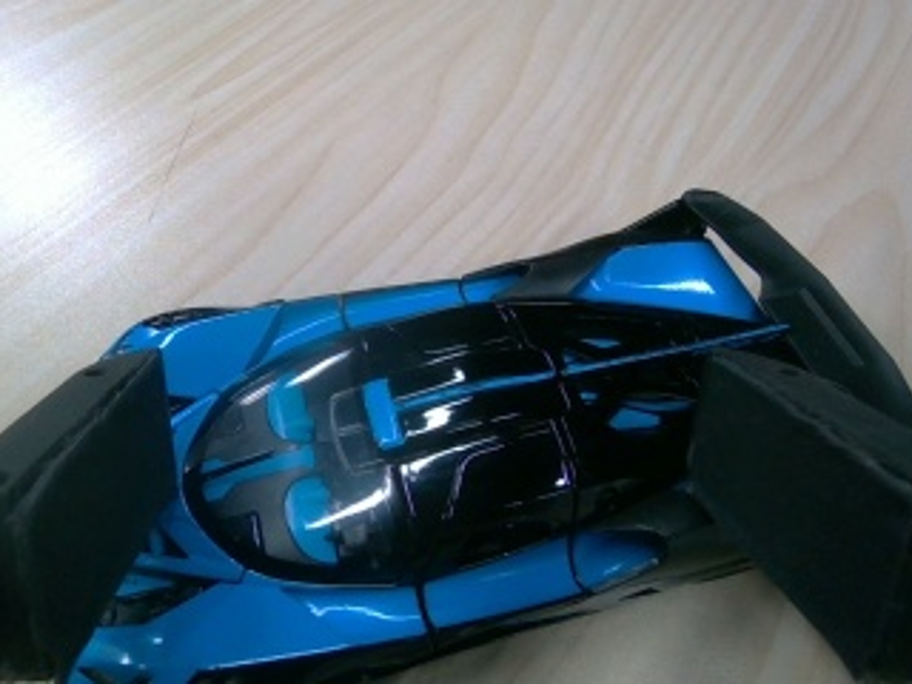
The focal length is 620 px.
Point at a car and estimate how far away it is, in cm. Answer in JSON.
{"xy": [434, 500], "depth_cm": 9.0}
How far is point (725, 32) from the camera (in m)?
0.22
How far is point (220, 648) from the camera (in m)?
0.08
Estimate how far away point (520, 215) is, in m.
0.17
